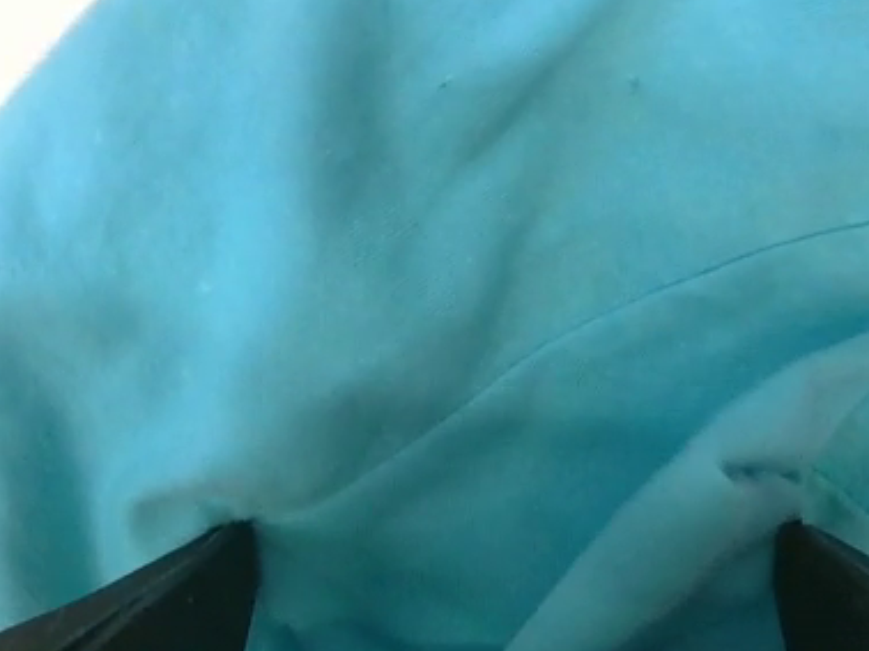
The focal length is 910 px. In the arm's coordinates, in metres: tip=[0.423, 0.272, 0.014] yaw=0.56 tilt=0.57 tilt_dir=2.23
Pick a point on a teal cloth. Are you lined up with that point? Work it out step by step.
Teal cloth: pixel (525, 238)
Where the gripper would land: (511, 546)
Error right in the picture ≈ 0.004 m
Error up in the picture ≈ 0.051 m
Picture right, in the arm's axes = (cos(yaw), sin(yaw)) = (cos(0.56), sin(0.56)) = (0.847, 0.531)
Picture up, in the arm's axes = (-sin(yaw), cos(yaw)) = (-0.531, 0.847)
Move = error right × picture right + error up × picture up = 0.004 × (0.847, 0.531) + 0.051 × (-0.531, 0.847) = (-0.024, 0.045) m
New position = tip + move = (0.423, 0.272) + (-0.024, 0.045) = (0.399, 0.317) m
Length of the move = √((-0.024)² + 0.045²) = 0.051 m
Lined up (within 0.02 m)? 0.051 ≥ 0.02, so no
